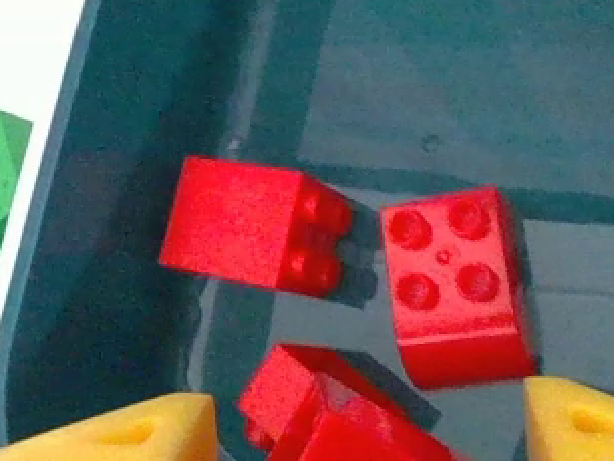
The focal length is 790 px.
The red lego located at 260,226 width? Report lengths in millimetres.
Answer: 32 millimetres
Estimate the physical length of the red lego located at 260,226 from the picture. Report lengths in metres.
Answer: 0.047 metres
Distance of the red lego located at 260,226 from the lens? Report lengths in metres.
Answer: 0.211 metres
